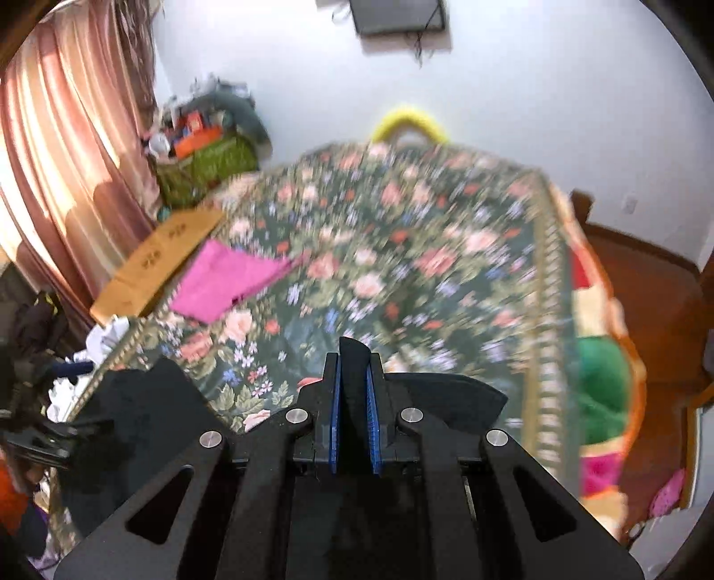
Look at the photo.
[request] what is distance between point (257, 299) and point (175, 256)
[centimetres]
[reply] That's roughly 49.6 centimetres.
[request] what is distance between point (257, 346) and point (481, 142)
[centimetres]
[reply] That's roughly 132.6 centimetres.
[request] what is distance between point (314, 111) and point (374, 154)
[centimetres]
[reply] That's roughly 96.6 centimetres.
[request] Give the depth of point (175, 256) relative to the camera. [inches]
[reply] Estimated at 26.3 inches.
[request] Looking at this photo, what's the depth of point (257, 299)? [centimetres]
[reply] The camera is 36.6 centimetres from point (257, 299).
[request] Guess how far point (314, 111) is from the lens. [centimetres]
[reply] Roughly 125.4 centimetres.
